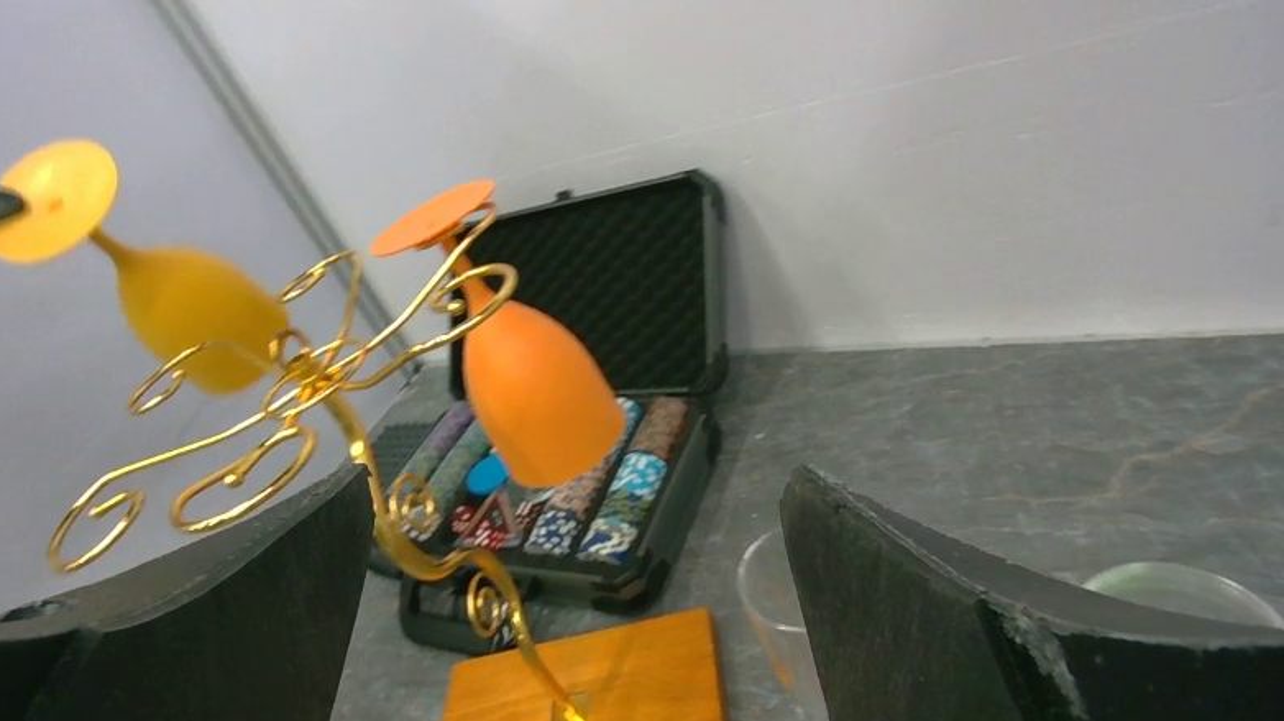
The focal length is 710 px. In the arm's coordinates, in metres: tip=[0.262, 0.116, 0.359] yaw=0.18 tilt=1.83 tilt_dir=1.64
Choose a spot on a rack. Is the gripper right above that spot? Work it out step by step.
Rack: pixel (317, 378)
Going straight down, the gripper lands: below the image
Gap right in the image ≈ -0.148 m
Gap up in the image ≈ 0.165 m
Image right, in the arm's axes = (cos(yaw), sin(yaw)) = (cos(0.18), sin(0.18)) = (0.984, 0.179)
Image up, in the arm's axes = (-sin(yaw), cos(yaw)) = (-0.179, 0.984)
Move = gap right · image right + gap up · image up = -0.148 · (0.984, 0.179) + 0.165 · (-0.179, 0.984) = (-0.175, 0.136) m
Goal = tip + move = (0.262, 0.116) + (-0.175, 0.136) = (0.087, 0.252) m
Distance to move = √((-0.175)² + 0.136²) = 0.222 m
Lined up (within 0.02 m)? 0.222 ≥ 0.02, so no
